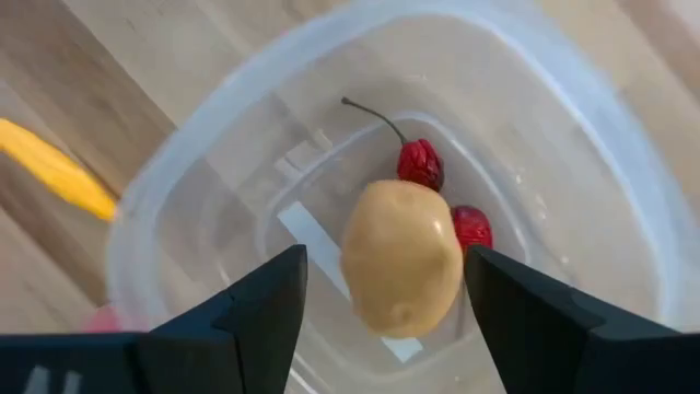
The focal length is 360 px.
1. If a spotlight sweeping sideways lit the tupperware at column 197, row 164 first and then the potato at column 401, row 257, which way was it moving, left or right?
right
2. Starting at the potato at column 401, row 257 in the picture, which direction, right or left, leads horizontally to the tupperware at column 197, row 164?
left
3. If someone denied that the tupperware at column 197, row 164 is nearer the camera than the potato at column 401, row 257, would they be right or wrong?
right
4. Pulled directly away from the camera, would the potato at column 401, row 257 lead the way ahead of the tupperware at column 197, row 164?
no
